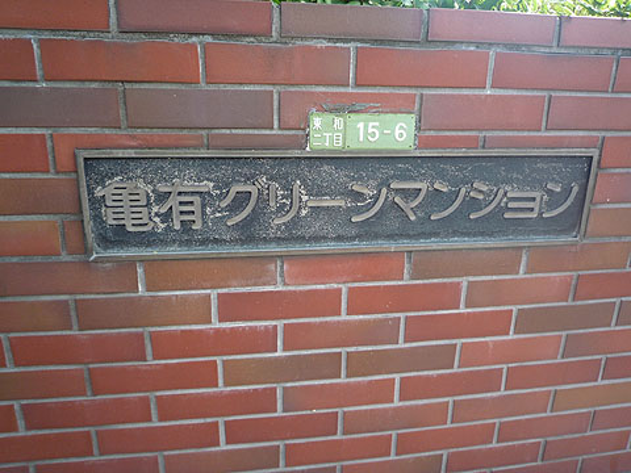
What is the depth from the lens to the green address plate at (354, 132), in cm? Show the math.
Opposite edges: (308, 130), (416, 130)
Actual span across the view ≈ 18.2 cm
Span in the image = 416 - 308 = 108 px
Focal length ≈ 460 px
Distance = focal length · actual span / span in the image = 460 · 18.2 / 108 = 77.5 cm
